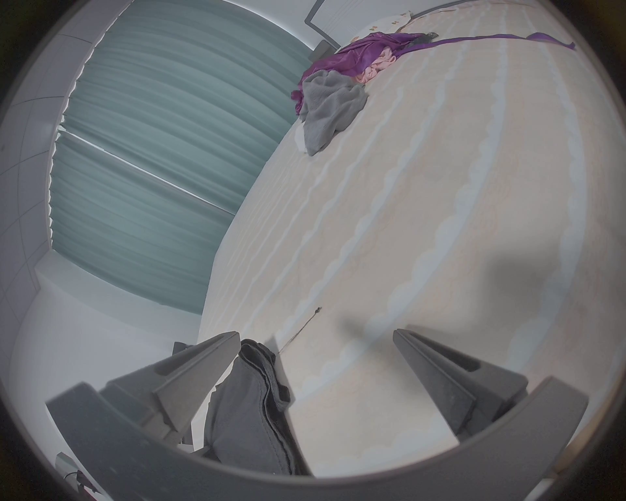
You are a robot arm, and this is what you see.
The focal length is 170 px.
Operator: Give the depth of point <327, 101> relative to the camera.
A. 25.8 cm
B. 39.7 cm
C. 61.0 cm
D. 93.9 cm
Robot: A
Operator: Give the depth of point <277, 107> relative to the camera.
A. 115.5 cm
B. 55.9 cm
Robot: A
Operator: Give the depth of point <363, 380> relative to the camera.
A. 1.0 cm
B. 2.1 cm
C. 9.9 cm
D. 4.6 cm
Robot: C
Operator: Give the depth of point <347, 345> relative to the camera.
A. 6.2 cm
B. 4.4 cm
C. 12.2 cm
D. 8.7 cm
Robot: C
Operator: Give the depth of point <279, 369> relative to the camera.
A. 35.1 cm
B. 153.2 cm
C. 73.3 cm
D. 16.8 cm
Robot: D
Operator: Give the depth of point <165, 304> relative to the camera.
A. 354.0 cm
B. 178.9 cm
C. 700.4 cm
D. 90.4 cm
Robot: B
